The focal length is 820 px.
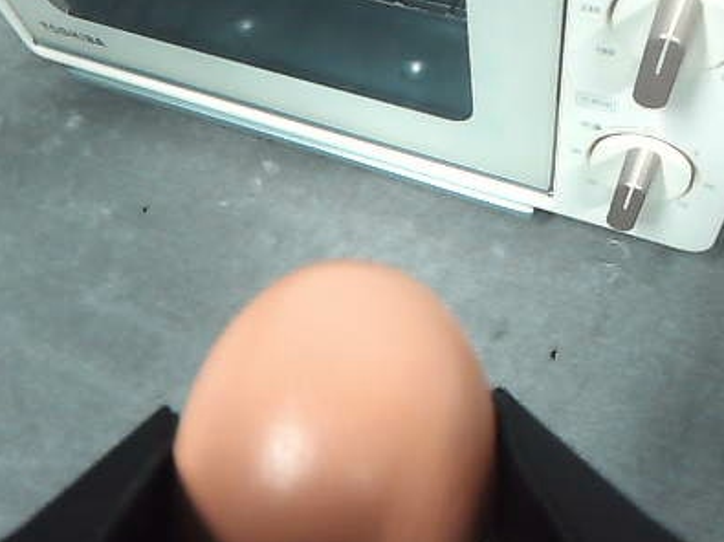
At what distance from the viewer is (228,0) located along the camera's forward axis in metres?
0.41

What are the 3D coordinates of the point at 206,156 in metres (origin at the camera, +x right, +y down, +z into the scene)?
(-0.083, -0.061, 0.435)

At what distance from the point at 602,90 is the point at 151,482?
22.4 centimetres

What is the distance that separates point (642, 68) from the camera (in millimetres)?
236

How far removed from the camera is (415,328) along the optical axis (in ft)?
0.34

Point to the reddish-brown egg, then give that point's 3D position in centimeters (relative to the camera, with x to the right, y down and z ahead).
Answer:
(332,447), at (-0.3, 1.9, 9.1)

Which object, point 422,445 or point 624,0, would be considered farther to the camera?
point 624,0

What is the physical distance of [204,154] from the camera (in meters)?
0.44

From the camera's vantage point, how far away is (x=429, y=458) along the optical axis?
0.09 metres

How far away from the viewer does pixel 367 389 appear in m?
0.09

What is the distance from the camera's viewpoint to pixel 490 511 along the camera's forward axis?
0.10m

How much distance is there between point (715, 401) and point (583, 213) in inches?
3.59

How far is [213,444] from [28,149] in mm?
407

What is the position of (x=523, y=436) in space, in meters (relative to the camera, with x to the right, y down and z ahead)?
(0.020, 0.021, 0.107)

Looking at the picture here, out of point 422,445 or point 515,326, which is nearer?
point 422,445

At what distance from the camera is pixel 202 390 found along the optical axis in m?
0.10

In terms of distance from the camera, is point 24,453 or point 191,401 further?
point 24,453

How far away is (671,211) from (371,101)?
12.9 cm
